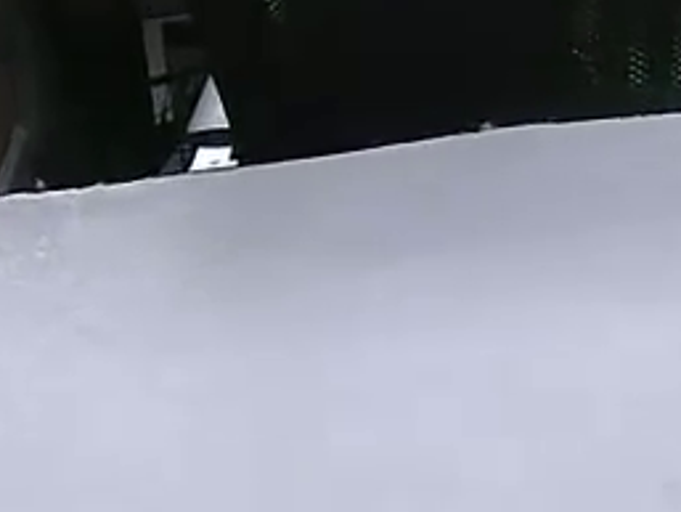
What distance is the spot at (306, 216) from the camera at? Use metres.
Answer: 0.44 m.
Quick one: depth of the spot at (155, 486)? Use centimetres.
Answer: 33 cm from the camera.
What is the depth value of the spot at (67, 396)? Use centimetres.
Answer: 37 cm from the camera.
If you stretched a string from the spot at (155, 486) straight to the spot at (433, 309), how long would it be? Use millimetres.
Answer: Looks like 105 mm.
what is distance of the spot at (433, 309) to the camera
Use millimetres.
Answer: About 380 mm from the camera.
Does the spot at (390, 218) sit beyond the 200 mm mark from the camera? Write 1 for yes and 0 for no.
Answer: 1
